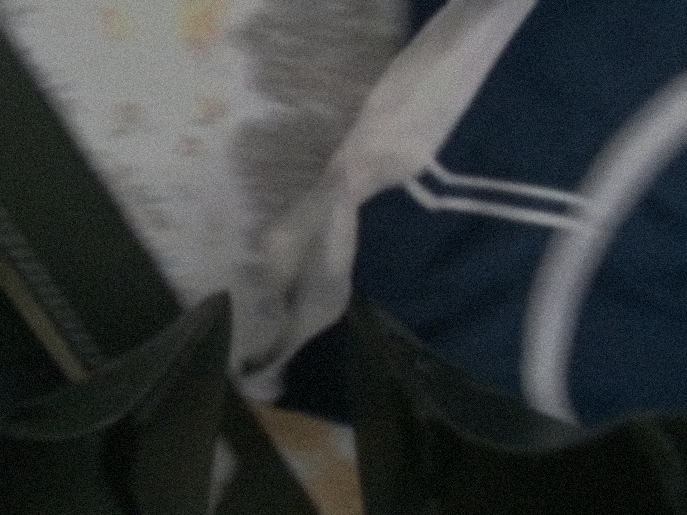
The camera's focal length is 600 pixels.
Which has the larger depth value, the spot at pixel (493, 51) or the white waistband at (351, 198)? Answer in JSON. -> {"result": "white waistband at (351, 198)"}
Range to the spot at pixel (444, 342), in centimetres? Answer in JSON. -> {"result_cm": 17.5}
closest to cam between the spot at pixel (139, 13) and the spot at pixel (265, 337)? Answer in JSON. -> {"result": "spot at pixel (139, 13)"}
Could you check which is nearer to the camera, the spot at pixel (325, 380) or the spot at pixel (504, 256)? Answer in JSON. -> {"result": "spot at pixel (504, 256)"}
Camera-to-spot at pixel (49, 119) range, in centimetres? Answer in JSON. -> {"result_cm": 17.9}
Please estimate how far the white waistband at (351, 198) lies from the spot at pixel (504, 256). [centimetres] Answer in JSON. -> {"result_cm": 4.3}
